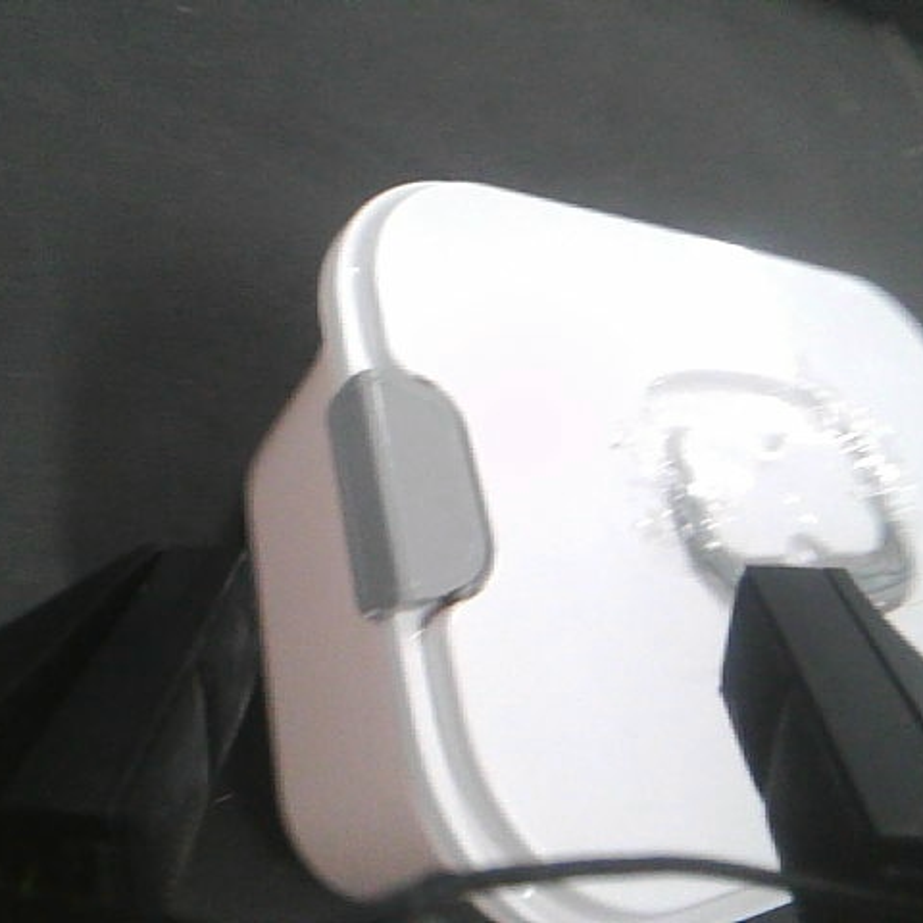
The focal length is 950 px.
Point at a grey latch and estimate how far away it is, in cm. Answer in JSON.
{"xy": [408, 481], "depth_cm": 24.6}
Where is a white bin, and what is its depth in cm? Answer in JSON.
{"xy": [681, 408], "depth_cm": 31.5}
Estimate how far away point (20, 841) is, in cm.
7.2
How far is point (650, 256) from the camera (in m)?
0.350
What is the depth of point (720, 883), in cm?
23.7
